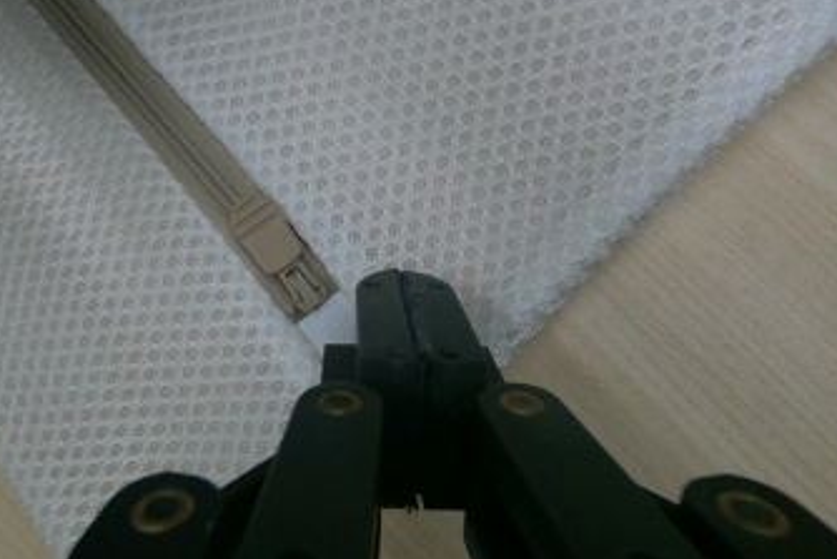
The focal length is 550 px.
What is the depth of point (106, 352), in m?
0.126
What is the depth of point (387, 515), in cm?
11.3
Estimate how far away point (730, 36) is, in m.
0.108
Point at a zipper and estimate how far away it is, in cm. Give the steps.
Location: (274, 251)
Endpoints: (158, 154), (199, 121)
Span in pixels = √((199 - 158)² + (154 - 121)²) = 53 px
True span ≈ 1.2 cm
Distance = focal length · true span / span in pixels = 550 · 1.2 / 53 = 12.5 cm
